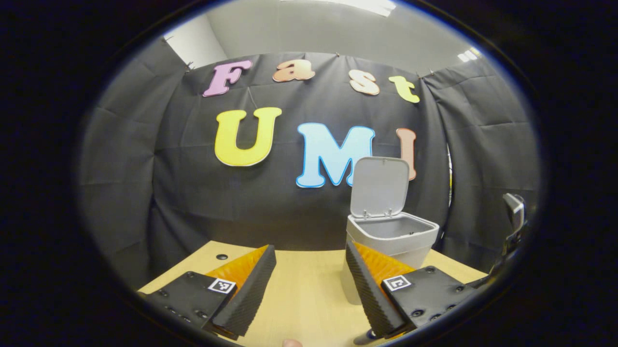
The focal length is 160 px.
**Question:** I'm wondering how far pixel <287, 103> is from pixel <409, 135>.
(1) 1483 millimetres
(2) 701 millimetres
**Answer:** 2

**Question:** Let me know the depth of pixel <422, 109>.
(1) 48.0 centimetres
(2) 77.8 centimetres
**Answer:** 2

